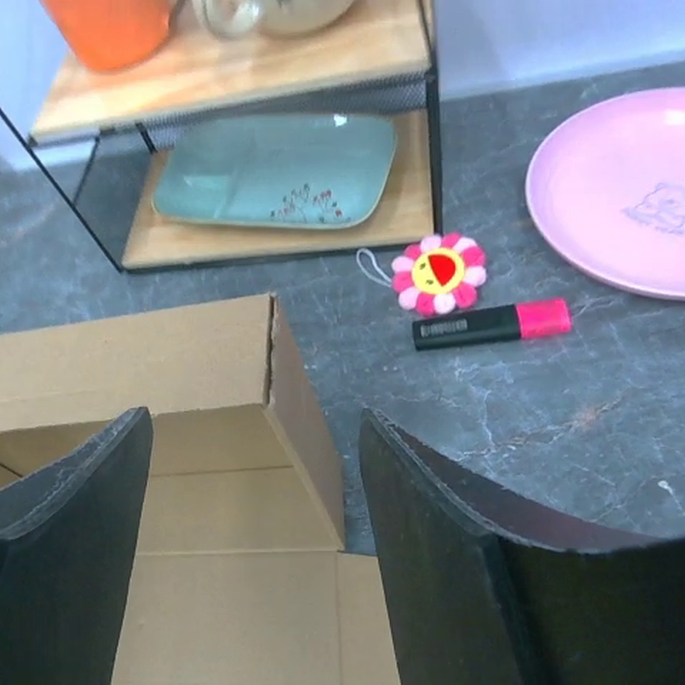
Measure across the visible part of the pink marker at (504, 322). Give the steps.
Real size ≈ 10.7 cm
Endpoints: (412, 334), (571, 315)
Apparent size = sqrt((571 - 412)^2 + (334 - 315)^2) = 160 px
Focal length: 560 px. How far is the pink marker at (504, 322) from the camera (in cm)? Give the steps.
Depth = focal length * real size / apparent size = 560 * 10.7 / 160 = 37.5 cm
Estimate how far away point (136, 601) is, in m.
0.380
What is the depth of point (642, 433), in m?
0.346
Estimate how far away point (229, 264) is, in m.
0.510
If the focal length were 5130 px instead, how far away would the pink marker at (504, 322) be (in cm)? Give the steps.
Depth = focal length * real size / apparent size = 5130 * 10.7 / 160 = 343.1 cm
